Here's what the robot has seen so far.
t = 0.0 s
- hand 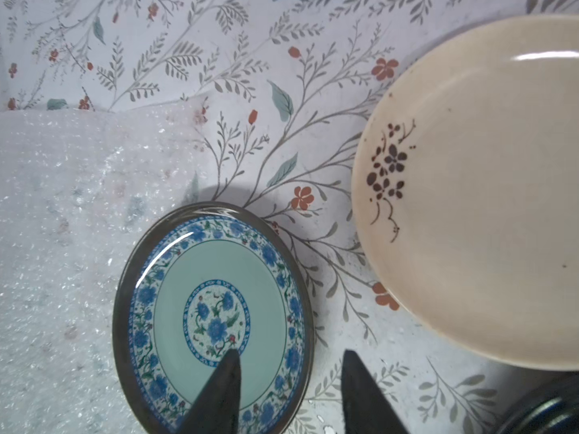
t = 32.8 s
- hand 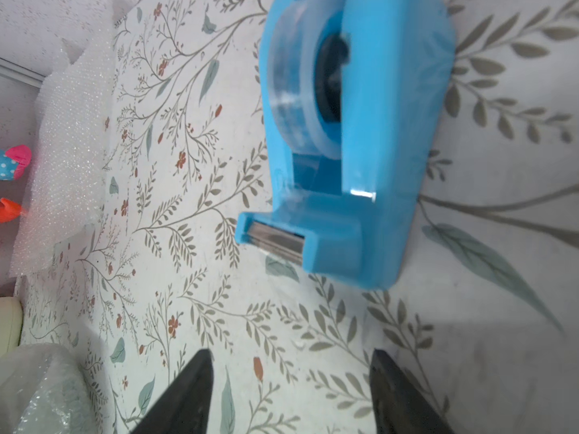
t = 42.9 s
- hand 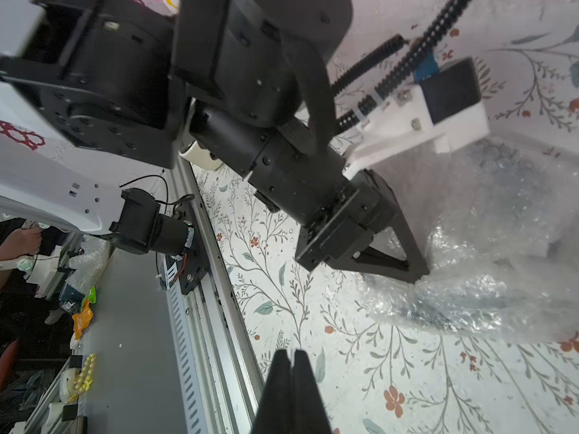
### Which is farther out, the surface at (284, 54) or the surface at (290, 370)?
surface at (284, 54)

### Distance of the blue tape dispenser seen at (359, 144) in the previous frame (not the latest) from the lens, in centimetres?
7.8

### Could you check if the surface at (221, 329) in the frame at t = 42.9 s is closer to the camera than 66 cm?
yes

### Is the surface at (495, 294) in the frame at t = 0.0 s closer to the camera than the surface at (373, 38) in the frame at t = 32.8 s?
no

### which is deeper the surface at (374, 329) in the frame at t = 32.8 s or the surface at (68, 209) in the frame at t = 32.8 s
surface at (68, 209) in the frame at t = 32.8 s

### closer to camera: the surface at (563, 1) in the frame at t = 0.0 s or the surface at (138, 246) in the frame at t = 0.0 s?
surface at (563, 1) in the frame at t = 0.0 s

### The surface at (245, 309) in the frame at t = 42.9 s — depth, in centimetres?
36.7

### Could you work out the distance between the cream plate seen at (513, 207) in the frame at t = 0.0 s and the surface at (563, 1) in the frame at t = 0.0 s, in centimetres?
10.5

